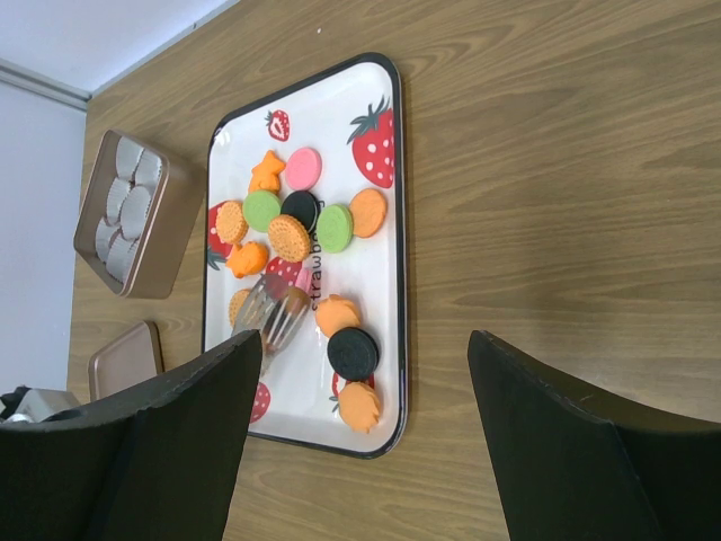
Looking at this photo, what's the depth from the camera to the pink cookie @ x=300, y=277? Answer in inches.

Looks like 17.2 in.

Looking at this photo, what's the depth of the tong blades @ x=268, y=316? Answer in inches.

Looks like 17.9 in.

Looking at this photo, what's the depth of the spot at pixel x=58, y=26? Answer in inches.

Looks like 25.1 in.

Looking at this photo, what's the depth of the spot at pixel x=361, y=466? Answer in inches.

Looks like 14.9 in.

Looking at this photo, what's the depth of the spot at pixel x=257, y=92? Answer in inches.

Looks like 20.0 in.

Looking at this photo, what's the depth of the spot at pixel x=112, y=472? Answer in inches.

Looks like 2.4 in.

